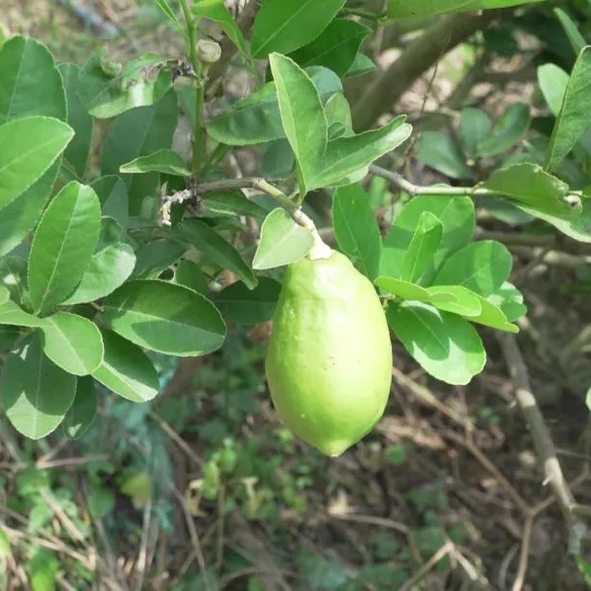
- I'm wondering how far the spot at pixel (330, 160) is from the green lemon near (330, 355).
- 3.3 inches
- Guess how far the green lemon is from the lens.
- 19.4 inches
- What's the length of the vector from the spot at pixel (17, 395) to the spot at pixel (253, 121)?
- 6.4 inches
